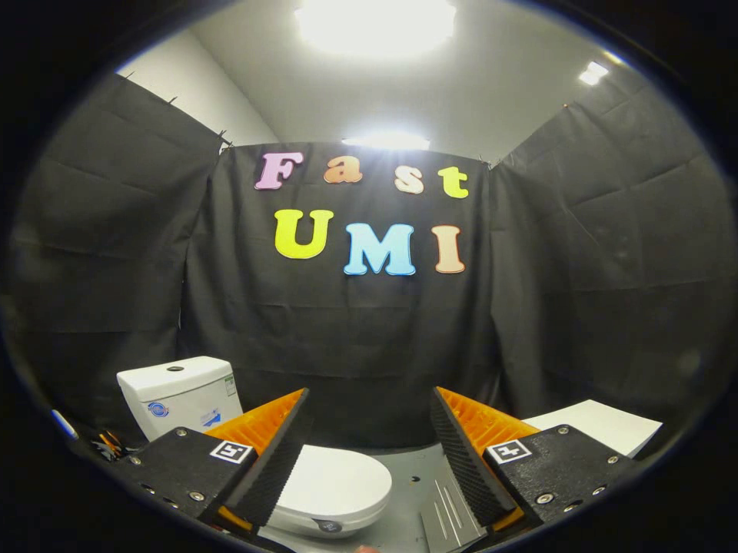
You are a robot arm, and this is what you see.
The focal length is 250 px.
Depth estimate for pixel (x=410, y=279), please. Answer in inches. A rough figure will do. Pixel (x=410, y=279) lies at roughly 47 inches from the camera.
Who's closer to the camera, pixel (x=324, y=379) or the cistern at pixel (x=180, y=395)? The nearer to the camera, of pixel (x=324, y=379) and the cistern at pixel (x=180, y=395), is the cistern at pixel (x=180, y=395).
20 inches: is pixel (x=540, y=144) farther than that from the camera? Yes or no? Yes.
